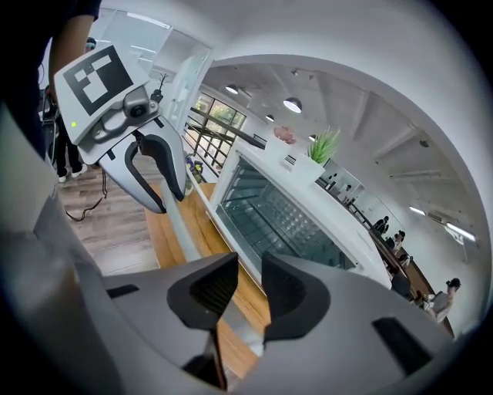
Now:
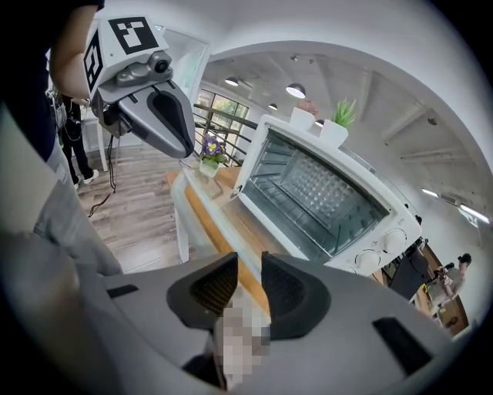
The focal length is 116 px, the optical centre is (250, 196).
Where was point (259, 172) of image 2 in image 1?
[231, 197]
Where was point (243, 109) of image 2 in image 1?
[241, 117]
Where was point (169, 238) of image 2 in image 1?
[148, 244]
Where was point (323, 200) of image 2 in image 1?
[300, 227]
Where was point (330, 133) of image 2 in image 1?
[301, 171]
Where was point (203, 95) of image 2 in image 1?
[203, 98]
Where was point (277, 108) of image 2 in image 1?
[274, 119]
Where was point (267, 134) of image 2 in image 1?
[239, 162]
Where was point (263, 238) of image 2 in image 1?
hidden
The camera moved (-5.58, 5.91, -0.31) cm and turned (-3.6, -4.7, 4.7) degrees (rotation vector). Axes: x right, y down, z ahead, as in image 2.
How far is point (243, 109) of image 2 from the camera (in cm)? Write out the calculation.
Match in image 1: (241, 117)
Lens distortion: too large to triangulate
Estimated depth ≈ 503.0 cm
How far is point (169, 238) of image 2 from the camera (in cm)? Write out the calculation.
Match in image 1: (148, 244)
Lens distortion: too large to triangulate
Estimated depth ≈ 86.9 cm
